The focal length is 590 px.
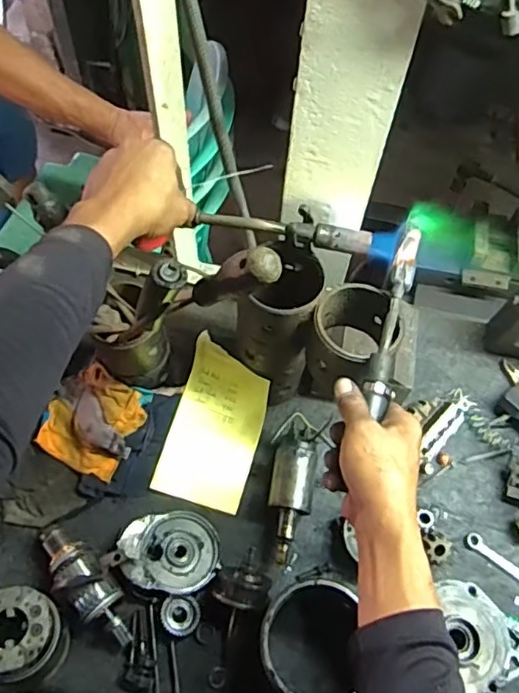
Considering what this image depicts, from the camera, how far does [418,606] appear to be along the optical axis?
400mm

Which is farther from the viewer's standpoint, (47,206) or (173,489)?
(173,489)

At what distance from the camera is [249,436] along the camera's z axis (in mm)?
745

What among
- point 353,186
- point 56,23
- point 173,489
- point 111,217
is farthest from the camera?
point 56,23

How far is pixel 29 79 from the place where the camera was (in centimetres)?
86.4

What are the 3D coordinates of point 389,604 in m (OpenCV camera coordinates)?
(0.090, 0.178, 0.410)

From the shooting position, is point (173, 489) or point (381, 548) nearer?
point (381, 548)

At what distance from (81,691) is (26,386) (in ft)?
1.368

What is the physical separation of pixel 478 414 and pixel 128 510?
469 millimetres

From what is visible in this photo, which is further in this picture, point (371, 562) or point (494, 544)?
point (494, 544)

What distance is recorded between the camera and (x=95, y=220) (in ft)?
1.501

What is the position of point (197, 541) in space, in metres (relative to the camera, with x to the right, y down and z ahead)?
(-0.071, 0.225, 0.684)

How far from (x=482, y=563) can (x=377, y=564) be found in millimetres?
343

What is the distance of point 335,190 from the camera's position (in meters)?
0.876

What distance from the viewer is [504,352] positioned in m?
0.803

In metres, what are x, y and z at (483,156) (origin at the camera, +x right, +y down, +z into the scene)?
(0.926, -0.784, 2.411)

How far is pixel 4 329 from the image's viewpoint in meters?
0.359

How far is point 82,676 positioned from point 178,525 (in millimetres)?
180

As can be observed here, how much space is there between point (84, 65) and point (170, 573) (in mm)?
1952

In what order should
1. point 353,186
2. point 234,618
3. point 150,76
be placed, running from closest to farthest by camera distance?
point 150,76
point 234,618
point 353,186

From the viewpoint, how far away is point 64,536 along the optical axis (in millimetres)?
662

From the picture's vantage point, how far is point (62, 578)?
24.71 inches

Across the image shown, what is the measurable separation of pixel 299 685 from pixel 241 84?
6.781 ft
